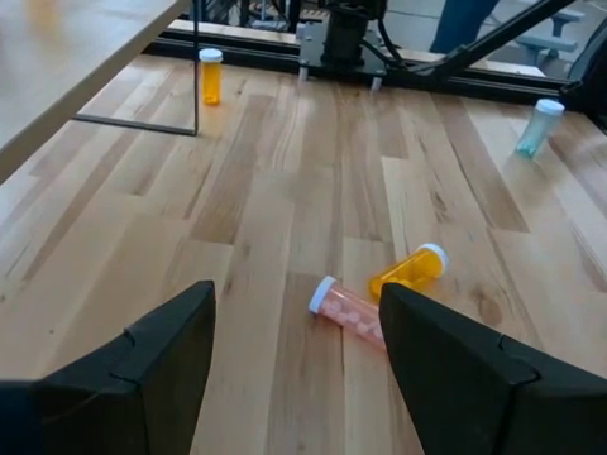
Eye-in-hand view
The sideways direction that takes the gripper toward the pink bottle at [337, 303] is right.
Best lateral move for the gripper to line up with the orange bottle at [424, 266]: right.
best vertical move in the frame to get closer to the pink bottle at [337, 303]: down
